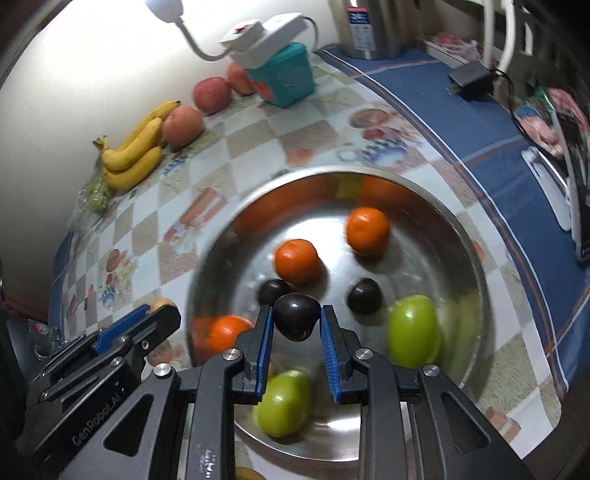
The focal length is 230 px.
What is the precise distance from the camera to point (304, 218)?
0.20 metres

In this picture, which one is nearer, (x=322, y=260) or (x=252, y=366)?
(x=252, y=366)

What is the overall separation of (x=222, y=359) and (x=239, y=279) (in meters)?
0.13

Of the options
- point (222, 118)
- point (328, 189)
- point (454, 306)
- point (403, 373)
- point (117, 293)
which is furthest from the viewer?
point (222, 118)

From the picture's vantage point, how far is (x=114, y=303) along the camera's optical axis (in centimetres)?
26.6

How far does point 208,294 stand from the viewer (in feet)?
0.62

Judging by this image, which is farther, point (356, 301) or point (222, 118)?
point (222, 118)

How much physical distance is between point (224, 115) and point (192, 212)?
0.663 feet

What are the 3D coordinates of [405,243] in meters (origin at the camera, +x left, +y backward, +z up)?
(-0.092, -0.171, 0.008)

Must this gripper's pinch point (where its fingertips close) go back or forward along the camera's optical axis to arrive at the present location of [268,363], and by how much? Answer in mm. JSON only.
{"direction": "back", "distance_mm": 47}

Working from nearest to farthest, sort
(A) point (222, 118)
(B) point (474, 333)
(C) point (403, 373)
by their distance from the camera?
1. (C) point (403, 373)
2. (B) point (474, 333)
3. (A) point (222, 118)

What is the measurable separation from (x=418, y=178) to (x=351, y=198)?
7.5 centimetres

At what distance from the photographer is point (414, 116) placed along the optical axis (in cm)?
21.3

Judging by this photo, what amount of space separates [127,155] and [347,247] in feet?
1.33

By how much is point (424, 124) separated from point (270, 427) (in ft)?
1.09

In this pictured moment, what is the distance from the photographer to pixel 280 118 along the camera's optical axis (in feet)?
0.90

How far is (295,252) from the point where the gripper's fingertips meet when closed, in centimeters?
5.3

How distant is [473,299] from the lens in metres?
0.12

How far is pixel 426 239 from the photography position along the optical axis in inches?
6.26

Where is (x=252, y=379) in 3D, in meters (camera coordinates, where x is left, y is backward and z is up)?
(0.014, -0.069, -0.044)

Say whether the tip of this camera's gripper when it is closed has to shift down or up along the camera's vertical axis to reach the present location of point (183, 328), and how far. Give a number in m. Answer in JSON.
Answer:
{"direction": "down", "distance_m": 0.043}

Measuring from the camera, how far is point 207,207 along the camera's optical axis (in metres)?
0.25

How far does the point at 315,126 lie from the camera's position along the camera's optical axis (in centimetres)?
24.8

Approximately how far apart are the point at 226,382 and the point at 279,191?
0.16 meters

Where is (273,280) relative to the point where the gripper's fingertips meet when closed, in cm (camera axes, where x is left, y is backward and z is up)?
(1.7, -4.6, 1.6)

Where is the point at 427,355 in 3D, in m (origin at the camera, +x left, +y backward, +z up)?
(-0.085, -0.115, -0.064)

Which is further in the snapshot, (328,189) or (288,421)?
(328,189)
